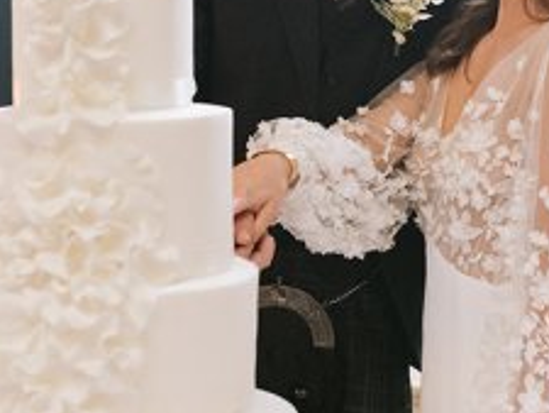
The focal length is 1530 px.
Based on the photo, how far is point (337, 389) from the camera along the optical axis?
2023mm

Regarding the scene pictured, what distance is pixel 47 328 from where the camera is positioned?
1.25 m

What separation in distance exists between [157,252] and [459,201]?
0.70 metres

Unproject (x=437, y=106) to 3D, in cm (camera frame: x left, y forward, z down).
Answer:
(-21, 197, -13)

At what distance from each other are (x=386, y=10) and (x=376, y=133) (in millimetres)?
164

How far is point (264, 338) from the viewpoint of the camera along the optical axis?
6.55 ft

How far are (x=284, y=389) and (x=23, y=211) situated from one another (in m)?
0.80

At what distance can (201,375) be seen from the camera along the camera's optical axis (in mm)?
1299

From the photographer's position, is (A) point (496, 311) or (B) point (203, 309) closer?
(B) point (203, 309)

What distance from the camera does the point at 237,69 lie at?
205 cm

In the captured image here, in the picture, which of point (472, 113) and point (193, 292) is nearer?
point (193, 292)

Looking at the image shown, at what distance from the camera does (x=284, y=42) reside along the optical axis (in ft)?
6.66

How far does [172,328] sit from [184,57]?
242 millimetres

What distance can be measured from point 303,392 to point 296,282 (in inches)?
5.6

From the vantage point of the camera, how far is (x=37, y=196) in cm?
126

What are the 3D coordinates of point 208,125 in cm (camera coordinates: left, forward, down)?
(6, 133, -7)

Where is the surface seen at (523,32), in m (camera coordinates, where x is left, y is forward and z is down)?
(-0.31, 1.90, -0.22)

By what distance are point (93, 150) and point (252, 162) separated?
0.62m

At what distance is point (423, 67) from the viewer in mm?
1996

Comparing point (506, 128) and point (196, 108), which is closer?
point (196, 108)

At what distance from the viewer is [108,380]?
4.07ft
